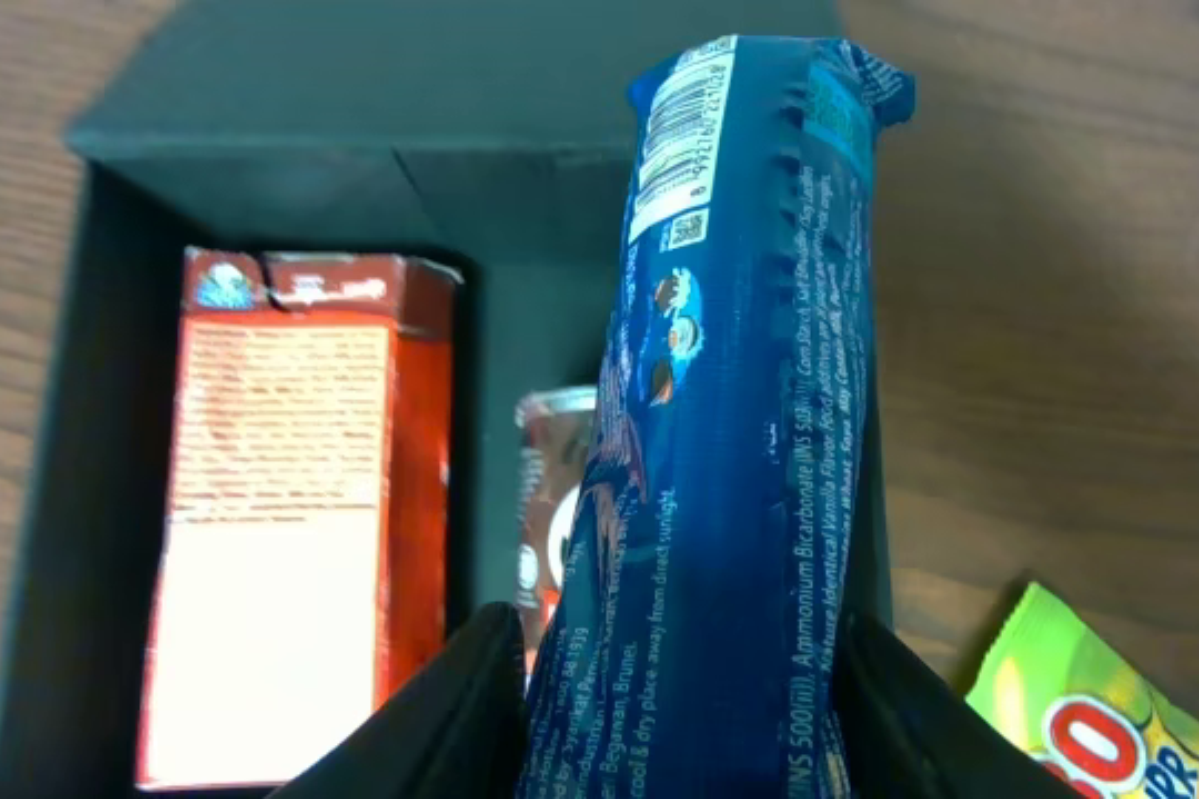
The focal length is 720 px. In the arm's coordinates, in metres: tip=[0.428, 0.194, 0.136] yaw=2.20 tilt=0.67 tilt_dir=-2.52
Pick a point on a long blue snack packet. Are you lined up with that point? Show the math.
Long blue snack packet: at (727, 400)
Spot straight below the gripper: (664, 660)
Error right in the image: about 0.007 m
Error up in the image: about 0.031 m
Image right, in the arm's axes = (cos(yaw), sin(yaw)) = (cos(2.20), sin(2.20)) = (-0.589, 0.808)
Image up, in the arm's axes = (-sin(yaw), cos(yaw)) = (-0.808, -0.589)
Move = error right * image right + error up * image up = 0.007 * (-0.589, 0.808) + 0.031 * (-0.808, -0.589) = (-0.029, -0.013) m
Target = tip + move = (0.428, 0.194) + (-0.029, -0.013) = (0.399, 0.181) m
Distance to move = sqrt((-0.029)^2 + (-0.013)^2) = 0.032 m
Lined up (within 0.02 m)? 0.032 >= 0.02, so no
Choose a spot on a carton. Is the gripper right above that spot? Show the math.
Carton: at (296, 511)
Spot straight below the gripper: (664, 660)
Error right in the image: about -0.096 m
Error up in the image: about 0.026 m
Image right, in the arm's axes = (cos(yaw), sin(yaw)) = (cos(2.20), sin(2.20)) = (-0.589, 0.808)
Image up, in the arm's axes = (-sin(yaw), cos(yaw)) = (-0.808, -0.589)
Move = error right * image right + error up * image up = -0.096 * (-0.589, 0.808) + 0.026 * (-0.808, -0.589) = (0.036, -0.093) m
Target = tip + move = (0.428, 0.194) + (0.036, -0.093) = (0.464, 0.101) m
Distance to move = sqrt(0.036^2 + (-0.093)^2) = 0.100 m
Lined up (within 0.02 m)? 0.100 >= 0.02, so no
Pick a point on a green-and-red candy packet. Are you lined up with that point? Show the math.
Green-and-red candy packet: at (1117, 711)
Spot straight below the gripper: (664, 660)
Error right in the image: about 0.141 m
Error up in the image: about -0.029 m
Image right, in the arm's axes = (cos(yaw), sin(yaw)) = (cos(2.20), sin(2.20)) = (-0.589, 0.808)
Image up, in the arm's axes = (-sin(yaw), cos(yaw)) = (-0.808, -0.589)
Move = error right * image right + error up * image up = 0.141 * (-0.589, 0.808) + (-0.029) * (-0.808, -0.589) = (-0.060, 0.131) m
Target = tip + move = (0.428, 0.194) + (-0.060, 0.131) = (0.368, 0.325) m
Distance to move = sqrt((-0.060)^2 + 0.131^2) = 0.144 m
Lined up (within 0.02 m)? 0.144 >= 0.02, so no
